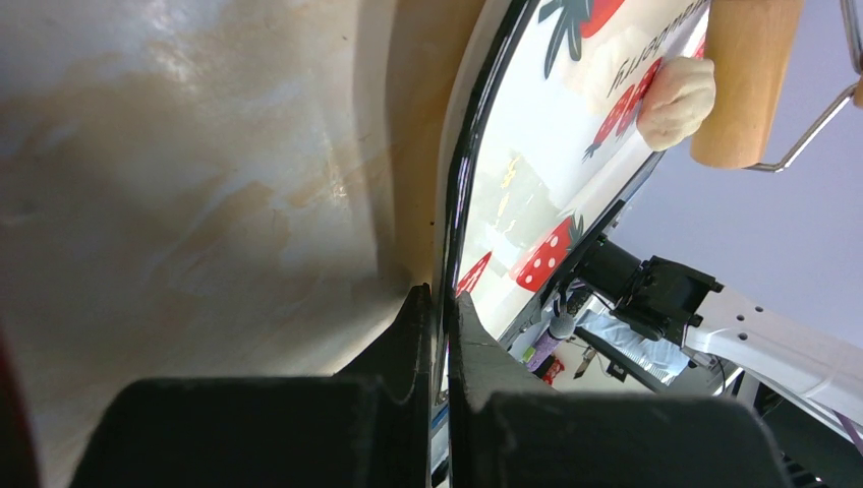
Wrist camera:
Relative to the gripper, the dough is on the right.
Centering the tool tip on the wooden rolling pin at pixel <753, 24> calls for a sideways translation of 16 centimetres to the right.
